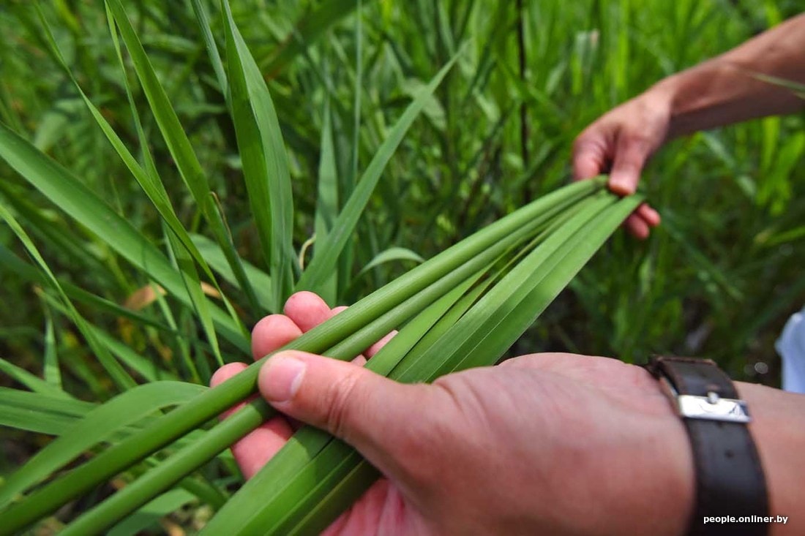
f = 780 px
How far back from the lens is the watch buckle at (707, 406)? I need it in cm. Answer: 22.1 cm.
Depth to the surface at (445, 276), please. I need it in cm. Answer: 24.2 cm.
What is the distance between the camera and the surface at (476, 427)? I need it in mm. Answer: 203 mm.
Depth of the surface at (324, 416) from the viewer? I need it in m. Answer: 0.206 m.
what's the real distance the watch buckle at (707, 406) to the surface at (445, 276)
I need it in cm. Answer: 8.4 cm.
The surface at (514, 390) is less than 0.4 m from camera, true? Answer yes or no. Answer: Yes.
